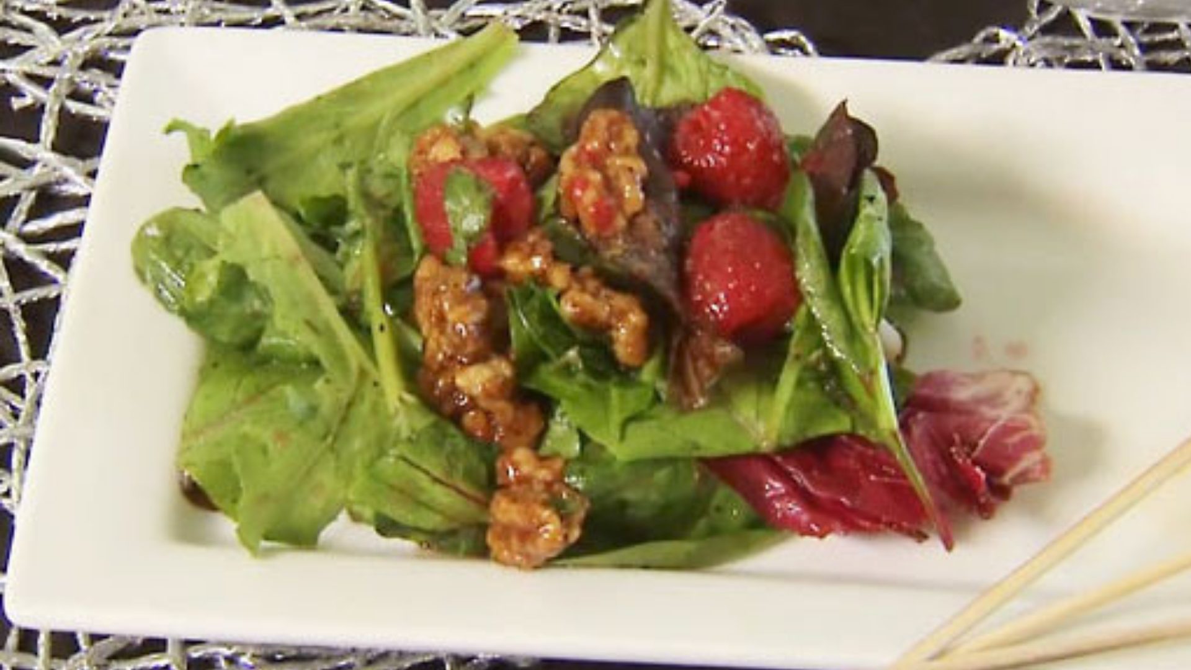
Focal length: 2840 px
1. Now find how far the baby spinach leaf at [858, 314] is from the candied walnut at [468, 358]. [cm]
6.9 centimeters or so.
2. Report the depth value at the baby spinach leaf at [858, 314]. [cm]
I'd estimate 49.9 centimeters.
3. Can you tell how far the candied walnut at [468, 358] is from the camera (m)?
Looks like 0.502 meters.
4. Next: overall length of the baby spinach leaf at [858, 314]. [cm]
I'd guess 7.0 centimeters.
